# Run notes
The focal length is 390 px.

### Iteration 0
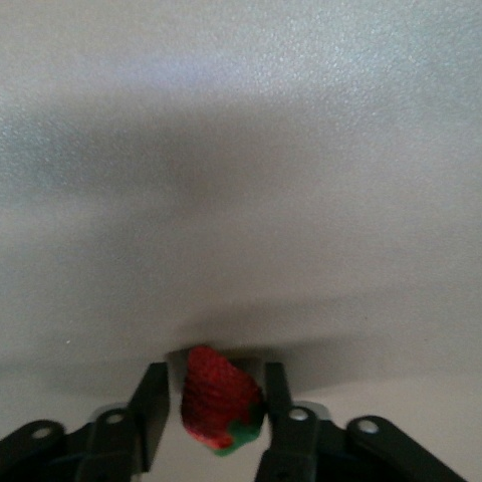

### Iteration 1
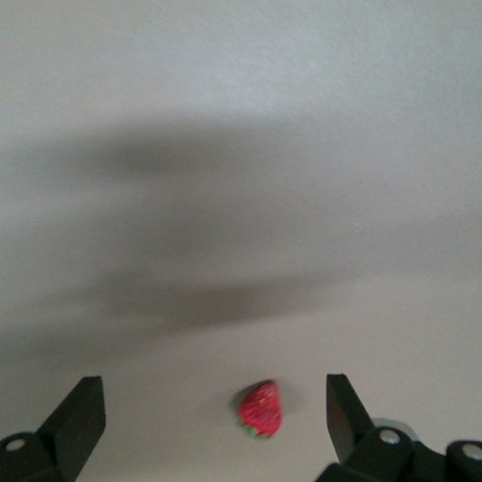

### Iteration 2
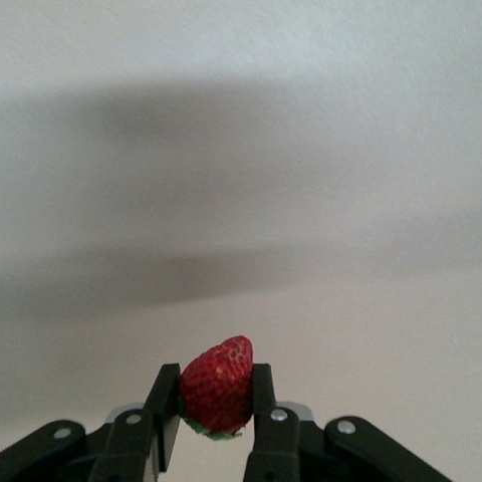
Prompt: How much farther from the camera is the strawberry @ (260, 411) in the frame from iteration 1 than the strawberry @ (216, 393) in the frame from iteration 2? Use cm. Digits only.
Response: 13.5

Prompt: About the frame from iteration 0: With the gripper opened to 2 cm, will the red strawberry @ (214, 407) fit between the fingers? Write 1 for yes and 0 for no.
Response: 0

